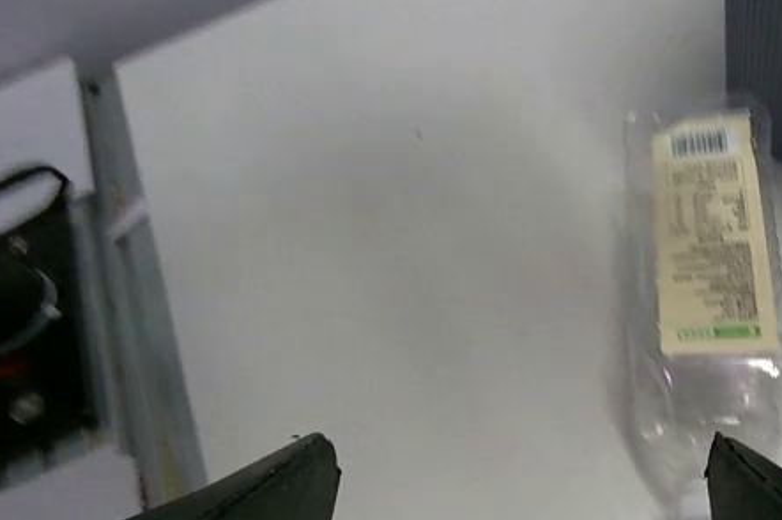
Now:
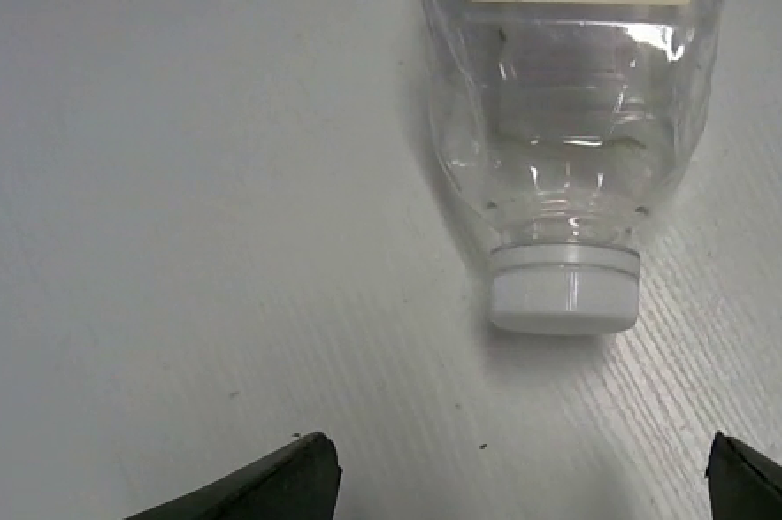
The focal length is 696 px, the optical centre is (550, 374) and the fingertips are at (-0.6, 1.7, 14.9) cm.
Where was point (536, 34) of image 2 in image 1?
[699, 369]
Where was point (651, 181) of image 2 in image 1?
[768, 440]
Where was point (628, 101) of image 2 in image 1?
[750, 399]
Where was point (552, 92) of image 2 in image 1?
[709, 397]
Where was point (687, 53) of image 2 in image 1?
[781, 372]
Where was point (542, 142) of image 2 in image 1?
[707, 422]
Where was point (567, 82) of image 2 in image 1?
[717, 391]
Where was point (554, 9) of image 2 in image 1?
[708, 356]
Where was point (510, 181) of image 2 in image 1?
[687, 444]
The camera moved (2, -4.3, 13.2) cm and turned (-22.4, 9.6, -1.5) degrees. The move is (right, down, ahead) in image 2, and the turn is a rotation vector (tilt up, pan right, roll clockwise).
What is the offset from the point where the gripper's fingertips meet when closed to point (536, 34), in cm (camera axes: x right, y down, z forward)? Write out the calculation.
Same point in image 1: (699, 369)
Lens distortion: small
Without the rotation = (699, 369) rotated by (22.4, -9.6, 1.5) degrees = (590, 87)
Parallax in x = 590 - 536 = 54 px
Pixels from centre = 590 - 550 = 40 px
Depth = (focal length * move right - pixels from centre * move ahead) / parallax = (696 * 2 - 40 * 13.2) / 54 = (1392 - 528) / 54 = 864 / 54 = 16.0 cm
Right of the camera = (x - centre x) * depth / focal length = (536 - 550) * 16.0 / 696 = -0.3 cm
Down from the camera = (y - centre y) * depth / focal length = (34 - 374) * 16.0 / 696 = -7.8 cm
Offset = (right, down, depth) - fingertips = (-0.3, -7.8, 16.0) - (-0.6, 1.7, 14.9) = (0.3, -9.5, 1.1) cm
Between the fingers? no
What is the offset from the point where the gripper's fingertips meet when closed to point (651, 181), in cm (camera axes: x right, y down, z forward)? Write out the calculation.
Same point in image 1: (768, 440)
Lens distortion: small, but the point shifts too little to triangulate reliably
Estimated depth: about 18.2 cm
Right of the camera = (x - centre x) * depth / focal length = (651 - 550) * 18.2 / 696 = 2.6 cm
Down from the camera = (y - centre y) * depth / focal length = (181 - 374) * 18.2 / 696 = -5.0 cm
Offset = (right, down, depth) - fingertips = (2.6, -5.0, 18.2) - (-0.6, 1.7, 14.9) = (3.2, -6.7, 3.3) cm
Between the fingers? no
